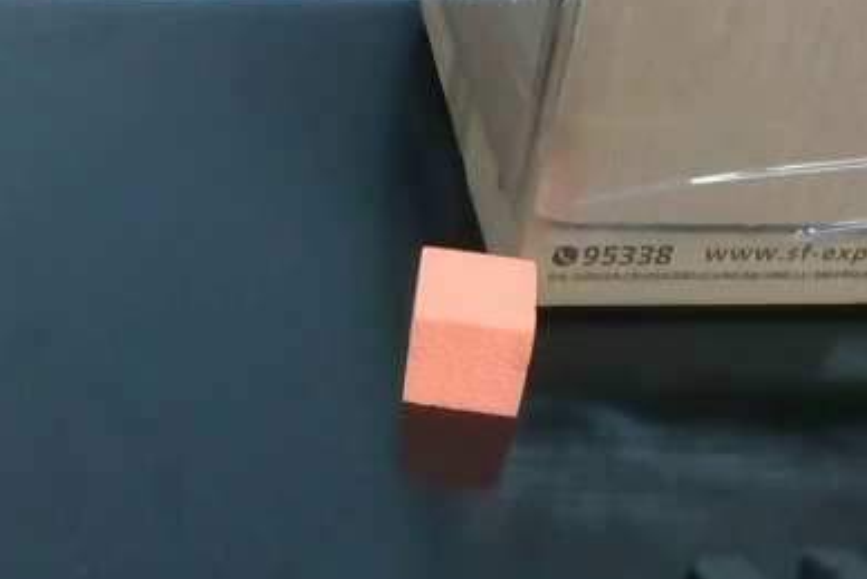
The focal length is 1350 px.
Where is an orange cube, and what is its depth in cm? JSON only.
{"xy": [477, 302], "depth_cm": 41.5}
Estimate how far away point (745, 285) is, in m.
0.460
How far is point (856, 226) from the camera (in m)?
0.442
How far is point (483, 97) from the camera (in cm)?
48.7
